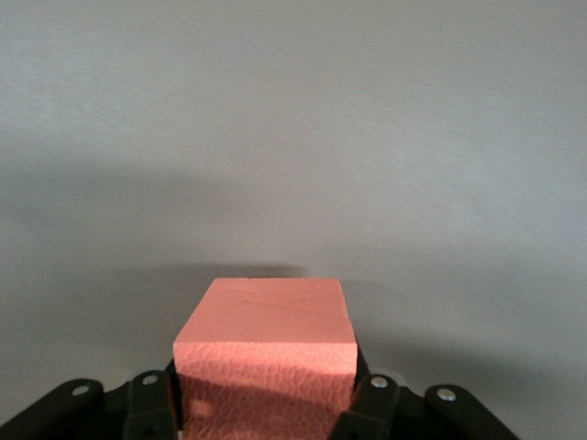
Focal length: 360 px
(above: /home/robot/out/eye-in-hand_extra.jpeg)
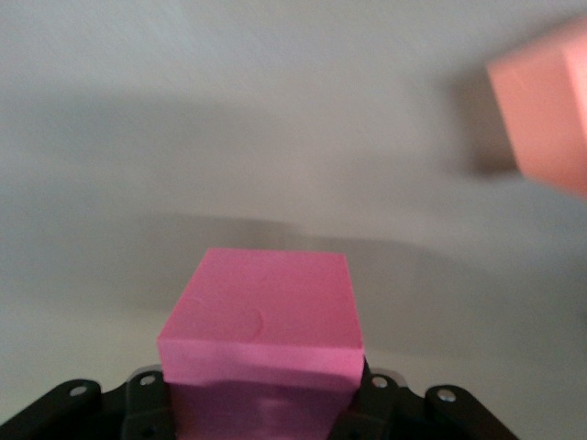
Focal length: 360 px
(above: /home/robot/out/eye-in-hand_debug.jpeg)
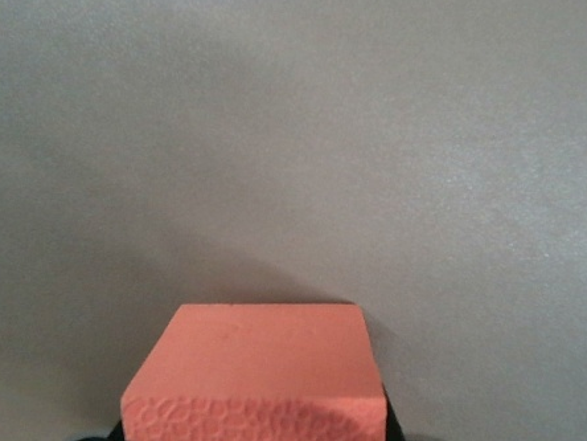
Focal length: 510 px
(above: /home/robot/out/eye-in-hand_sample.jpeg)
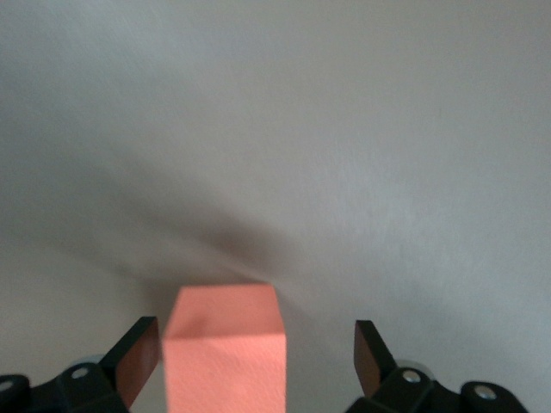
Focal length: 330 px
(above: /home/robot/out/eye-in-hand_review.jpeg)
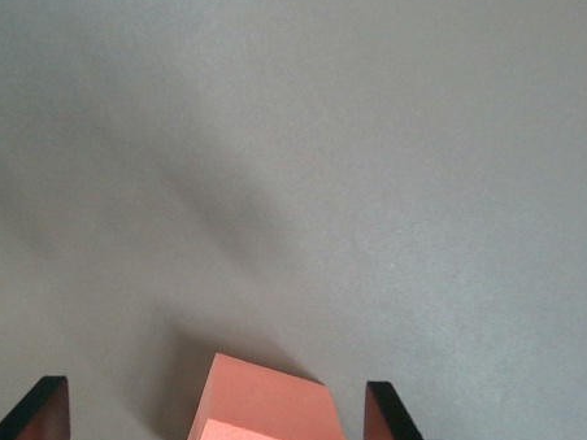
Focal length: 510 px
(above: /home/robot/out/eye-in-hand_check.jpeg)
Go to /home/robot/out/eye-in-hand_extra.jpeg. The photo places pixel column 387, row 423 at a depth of 8.9 cm.
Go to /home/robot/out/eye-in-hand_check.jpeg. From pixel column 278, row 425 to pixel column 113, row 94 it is 16.4 cm.
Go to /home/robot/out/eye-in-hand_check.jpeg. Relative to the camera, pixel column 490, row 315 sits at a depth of 25.9 cm.
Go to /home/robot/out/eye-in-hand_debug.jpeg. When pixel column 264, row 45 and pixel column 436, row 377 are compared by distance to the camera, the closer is pixel column 264, row 45.
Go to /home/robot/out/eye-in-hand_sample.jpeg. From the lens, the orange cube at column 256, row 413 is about 11.2 cm away.
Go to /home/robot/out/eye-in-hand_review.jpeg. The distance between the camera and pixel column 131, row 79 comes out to 18.9 cm.
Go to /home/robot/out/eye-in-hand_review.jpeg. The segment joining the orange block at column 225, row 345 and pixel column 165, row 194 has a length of 9.7 cm.
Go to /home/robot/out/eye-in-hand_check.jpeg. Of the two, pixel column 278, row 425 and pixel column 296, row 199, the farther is pixel column 296, row 199.
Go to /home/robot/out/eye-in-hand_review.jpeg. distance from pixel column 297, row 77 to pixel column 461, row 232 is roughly 15.3 cm
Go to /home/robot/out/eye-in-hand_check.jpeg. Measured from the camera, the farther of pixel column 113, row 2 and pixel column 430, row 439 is pixel column 430, row 439.
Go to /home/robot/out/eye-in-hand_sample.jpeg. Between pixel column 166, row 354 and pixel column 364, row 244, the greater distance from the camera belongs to pixel column 364, row 244.
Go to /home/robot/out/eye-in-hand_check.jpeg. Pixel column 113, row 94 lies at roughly 22.8 cm from the camera.
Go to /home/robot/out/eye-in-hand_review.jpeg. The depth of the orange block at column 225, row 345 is 15.9 cm.
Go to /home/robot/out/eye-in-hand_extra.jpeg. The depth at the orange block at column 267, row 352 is 11.9 cm.
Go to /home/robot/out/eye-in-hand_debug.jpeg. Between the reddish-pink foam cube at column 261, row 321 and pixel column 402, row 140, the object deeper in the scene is pixel column 402, row 140.
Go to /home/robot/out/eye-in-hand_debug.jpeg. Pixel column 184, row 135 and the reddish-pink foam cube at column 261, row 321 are 12.9 cm apart.
